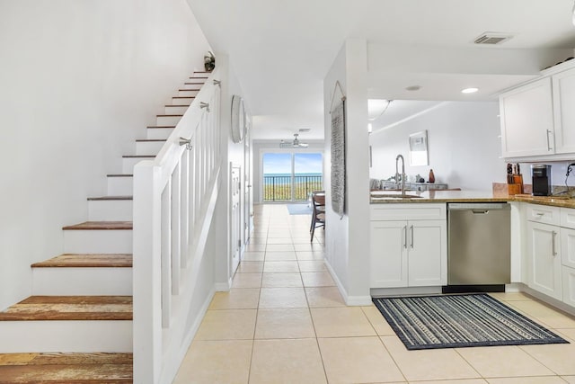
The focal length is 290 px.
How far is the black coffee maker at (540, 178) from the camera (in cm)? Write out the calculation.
Opposite edges: (541, 164), (541, 196)
Actual size ~ 32.2 cm
Apparent size = 196 - 164 = 32 px
Depth = focal length * actual size / apparent size = 290 * 32.2 / 32 = 291.8 cm
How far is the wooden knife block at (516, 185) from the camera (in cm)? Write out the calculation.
Opposite edges: (515, 174), (515, 194)
Actual size ~ 22.8 cm
Apparent size = 194 - 174 = 20 px
Depth = focal length * actual size / apparent size = 290 * 22.8 / 20 = 330.6 cm
